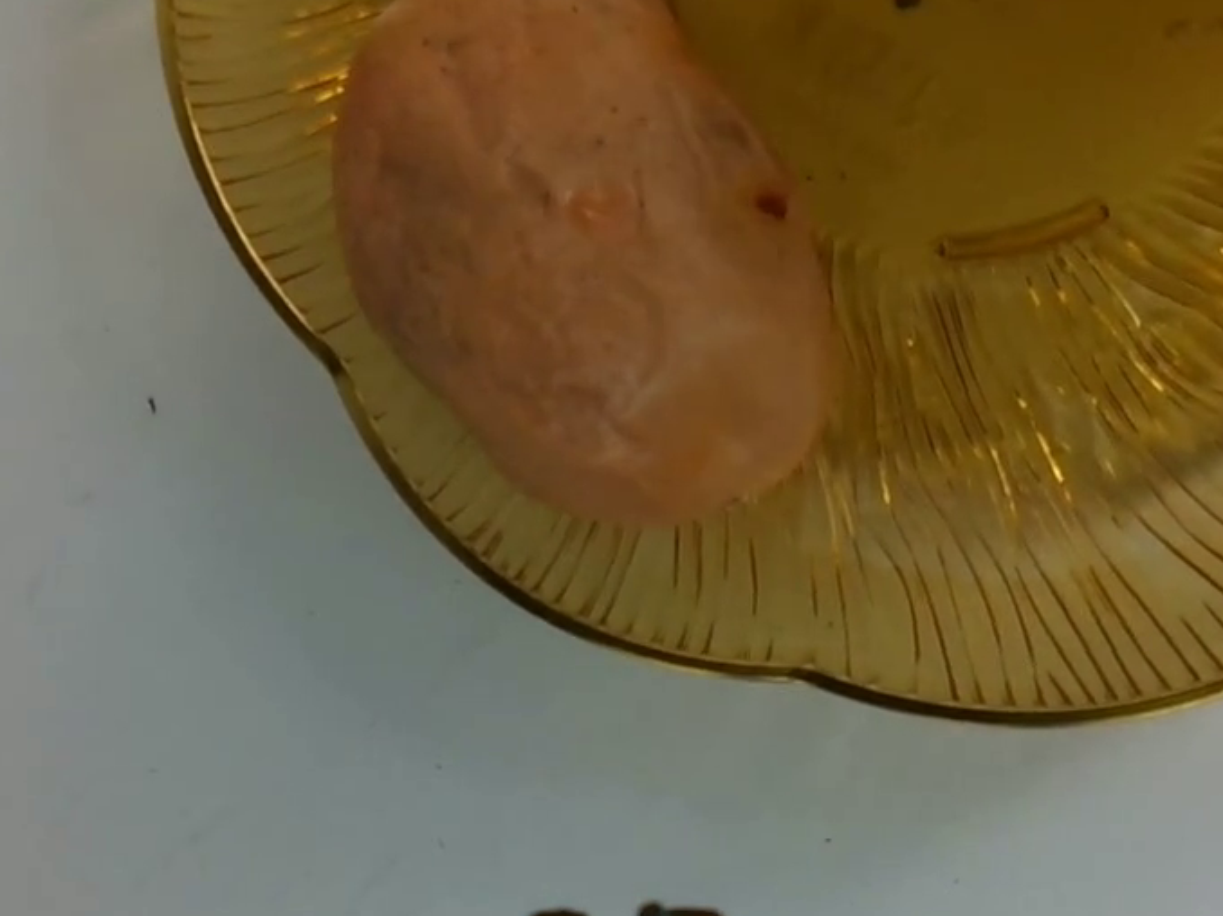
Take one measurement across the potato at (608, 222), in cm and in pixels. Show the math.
True span ~ 6.0 cm
Edge pixels: (408, 366), (748, 123)
Span in pixels = sqrt((748 - 408)**2 + (366 - 123)**2) = 418 px
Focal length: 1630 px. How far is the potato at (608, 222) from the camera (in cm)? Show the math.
Depth = focal length * true span / span in pixels = 1630 * 6.0 / 418 = 23.4 cm
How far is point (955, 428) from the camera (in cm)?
27.5
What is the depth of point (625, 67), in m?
0.23
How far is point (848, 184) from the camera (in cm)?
27.6
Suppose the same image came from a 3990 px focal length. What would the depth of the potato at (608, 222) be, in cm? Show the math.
Depth = focal length * true span / span in pixels = 3990 * 6.0 / 418 = 57.3 cm
